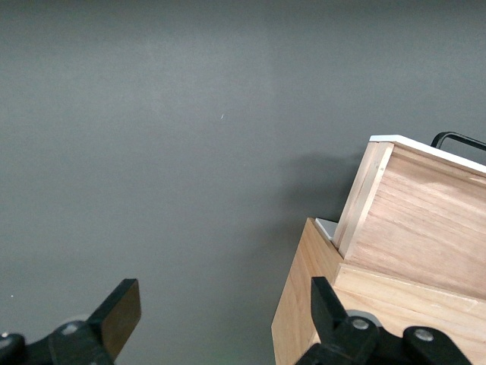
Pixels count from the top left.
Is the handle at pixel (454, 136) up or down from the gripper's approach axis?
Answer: You'd move up.
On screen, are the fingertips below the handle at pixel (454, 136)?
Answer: Yes.
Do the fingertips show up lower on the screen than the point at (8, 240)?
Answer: Yes.
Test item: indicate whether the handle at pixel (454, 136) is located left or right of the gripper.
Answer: Right!
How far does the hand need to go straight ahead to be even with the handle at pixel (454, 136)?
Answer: About 10.0 inches, forward only.
